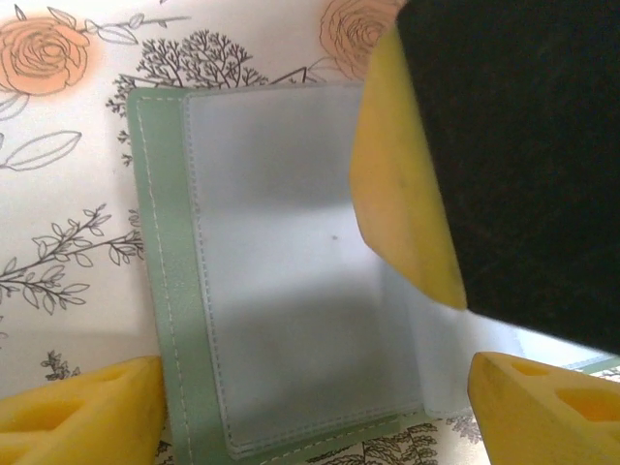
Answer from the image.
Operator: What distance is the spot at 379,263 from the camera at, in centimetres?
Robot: 10.8
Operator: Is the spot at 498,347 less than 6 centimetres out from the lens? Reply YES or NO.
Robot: NO.
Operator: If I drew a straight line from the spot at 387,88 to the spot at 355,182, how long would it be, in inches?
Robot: 1.1
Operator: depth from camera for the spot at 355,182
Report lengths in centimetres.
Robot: 7.2
